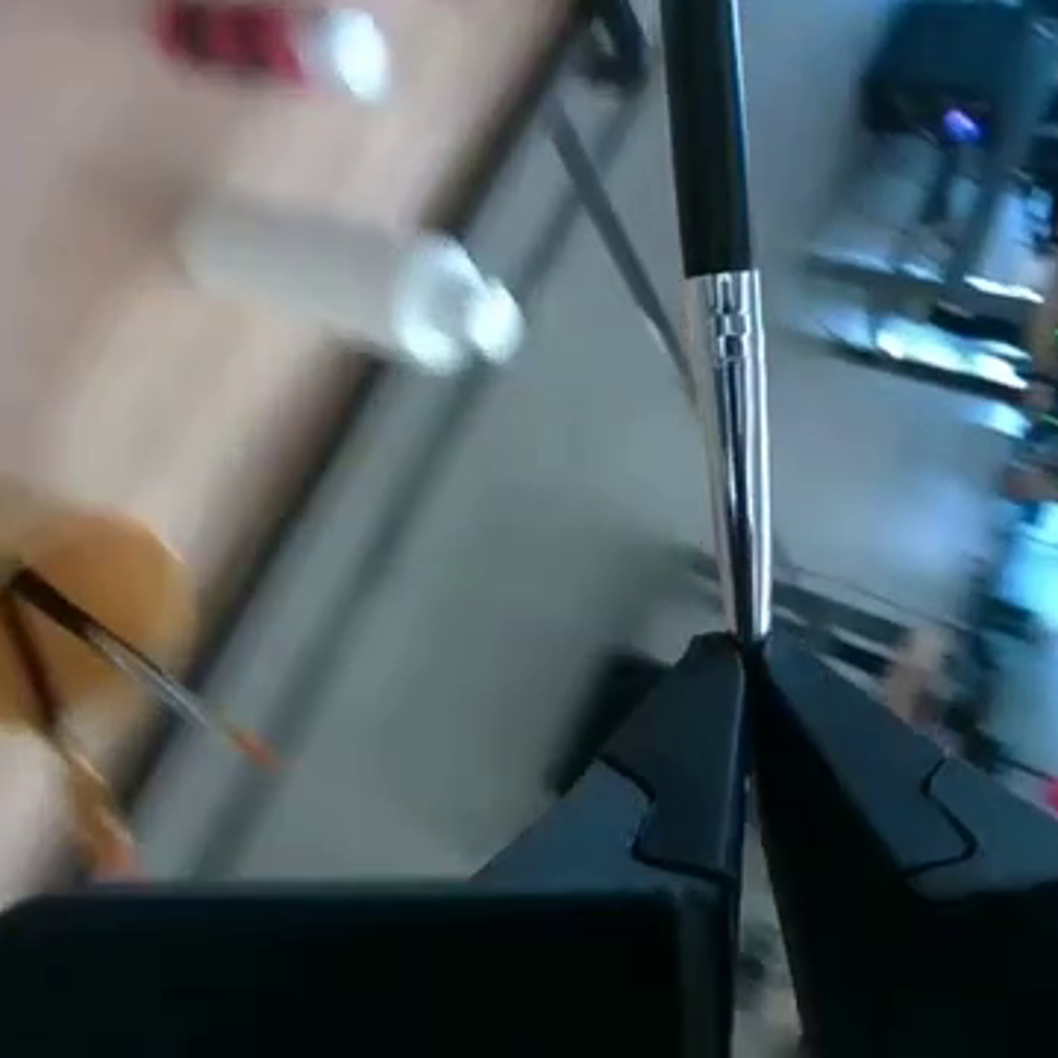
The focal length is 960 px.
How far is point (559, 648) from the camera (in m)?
2.629
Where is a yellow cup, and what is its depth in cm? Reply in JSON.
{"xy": [19, 603], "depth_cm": 33.6}
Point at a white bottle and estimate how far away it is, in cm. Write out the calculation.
Position in the image: (342, 289)
Opposite edges: (333, 333), (372, 228)
Apparent size = √((372 - 333)² + (333 - 228)²) = 112 px
True size ≈ 4.6 cm
Depth = focal length × true size / apparent size = 960 × 4.6 / 112 = 39.4 cm
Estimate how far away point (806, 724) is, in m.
0.081
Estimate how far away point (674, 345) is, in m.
2.685
